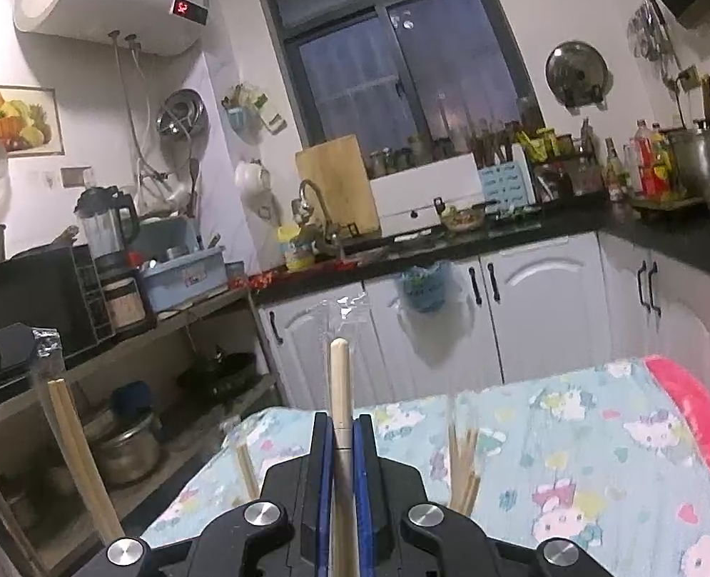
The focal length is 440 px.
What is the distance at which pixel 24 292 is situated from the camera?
0.767m

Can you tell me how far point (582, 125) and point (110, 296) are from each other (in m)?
1.888

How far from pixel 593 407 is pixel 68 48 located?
203.7 cm

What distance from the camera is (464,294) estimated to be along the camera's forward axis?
1.426 m

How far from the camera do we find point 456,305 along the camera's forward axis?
4.730 ft

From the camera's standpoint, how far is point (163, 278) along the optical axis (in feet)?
4.228

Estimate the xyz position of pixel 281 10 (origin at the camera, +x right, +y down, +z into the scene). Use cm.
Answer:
(-39.2, -155.5, 206.0)

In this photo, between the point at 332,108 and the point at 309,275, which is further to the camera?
the point at 332,108

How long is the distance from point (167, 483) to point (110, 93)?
1.537 metres

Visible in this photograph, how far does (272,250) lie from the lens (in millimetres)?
2041

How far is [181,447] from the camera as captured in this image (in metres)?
1.151

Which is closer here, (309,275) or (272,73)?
(309,275)

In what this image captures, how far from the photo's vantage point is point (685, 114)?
121.7cm

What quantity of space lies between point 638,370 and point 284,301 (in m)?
1.263

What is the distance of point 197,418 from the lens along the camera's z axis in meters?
1.337

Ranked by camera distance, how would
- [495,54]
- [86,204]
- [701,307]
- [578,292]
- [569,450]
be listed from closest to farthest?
[569,450] < [701,307] < [86,204] < [578,292] < [495,54]

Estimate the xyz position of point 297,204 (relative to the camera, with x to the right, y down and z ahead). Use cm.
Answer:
(-23.3, -34.2, 175.1)

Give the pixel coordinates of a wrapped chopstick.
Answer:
[340,380]
